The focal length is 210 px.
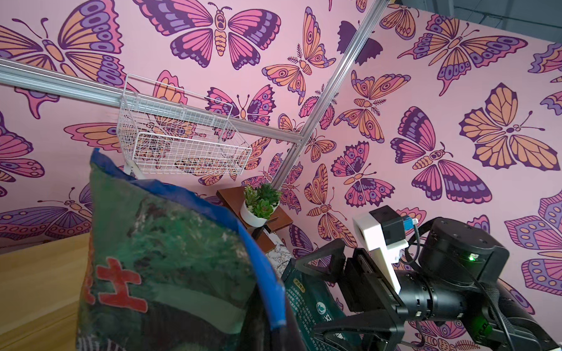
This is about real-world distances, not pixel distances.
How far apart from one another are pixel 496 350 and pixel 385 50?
768 mm

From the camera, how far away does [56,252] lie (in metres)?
0.316

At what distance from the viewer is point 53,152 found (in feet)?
1.383

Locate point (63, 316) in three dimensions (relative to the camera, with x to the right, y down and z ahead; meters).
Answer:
(-0.292, 0.177, 0.269)

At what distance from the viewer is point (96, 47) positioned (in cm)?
37.2

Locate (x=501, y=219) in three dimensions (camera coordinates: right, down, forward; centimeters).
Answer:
(56.0, 10.4, 56.6)

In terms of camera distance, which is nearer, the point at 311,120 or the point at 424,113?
the point at 424,113

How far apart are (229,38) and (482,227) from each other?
806 mm

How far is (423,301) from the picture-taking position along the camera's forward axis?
0.257 meters

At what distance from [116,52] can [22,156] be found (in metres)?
0.269

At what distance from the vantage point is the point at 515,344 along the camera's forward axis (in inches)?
9.40

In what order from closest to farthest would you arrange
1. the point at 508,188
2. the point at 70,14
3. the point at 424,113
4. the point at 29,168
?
1. the point at 70,14
2. the point at 29,168
3. the point at 508,188
4. the point at 424,113

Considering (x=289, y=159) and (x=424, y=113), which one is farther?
(x=289, y=159)

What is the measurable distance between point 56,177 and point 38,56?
0.798 ft

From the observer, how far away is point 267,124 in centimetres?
77.2

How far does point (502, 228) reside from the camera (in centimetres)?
56.4

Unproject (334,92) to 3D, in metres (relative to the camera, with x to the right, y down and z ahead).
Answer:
(0.206, -0.307, 0.843)

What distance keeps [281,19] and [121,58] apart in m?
0.401

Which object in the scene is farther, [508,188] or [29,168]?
[508,188]

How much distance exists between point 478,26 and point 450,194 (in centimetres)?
42.9

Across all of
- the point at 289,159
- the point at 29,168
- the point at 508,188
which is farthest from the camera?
the point at 289,159

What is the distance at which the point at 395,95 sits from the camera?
717 mm

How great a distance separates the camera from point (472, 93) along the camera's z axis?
0.599 meters
